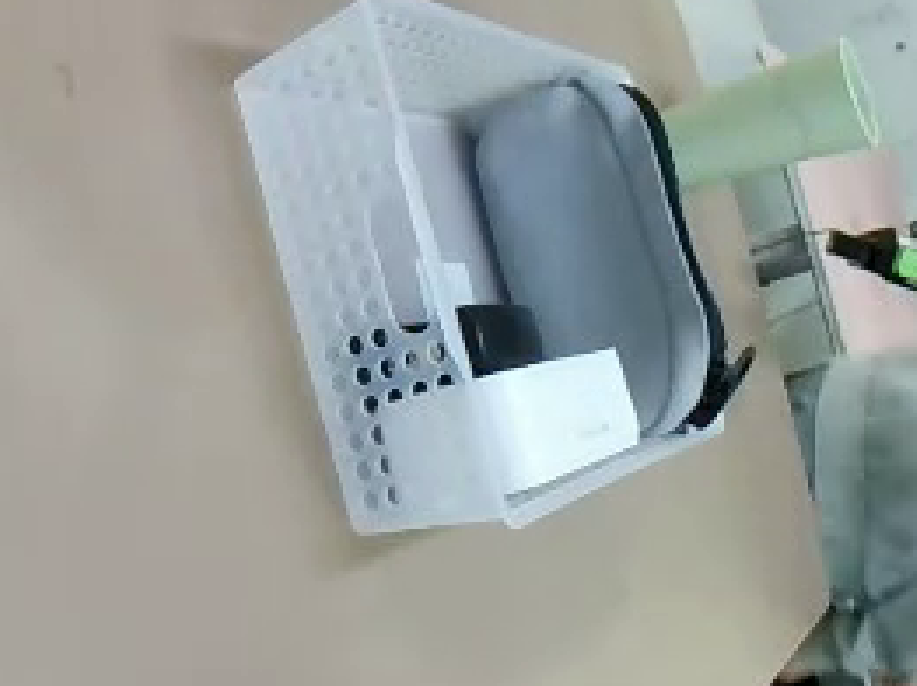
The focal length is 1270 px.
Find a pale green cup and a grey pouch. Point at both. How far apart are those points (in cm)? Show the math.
Pale green cup: pixel (803, 113), depth ≈ 88.5 cm
Grey pouch: pixel (575, 159), depth ≈ 62.5 cm
Difference across the image ≈ 24.0 cm
Depth difference = 88.5 - 62.5 = 26.0 cm
Total distance = √(difference across the image² + depth difference²) = √(24.0² + 26.0²) = 35.4 cm
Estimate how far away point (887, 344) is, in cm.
196.7
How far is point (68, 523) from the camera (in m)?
0.380
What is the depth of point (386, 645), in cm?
50.8
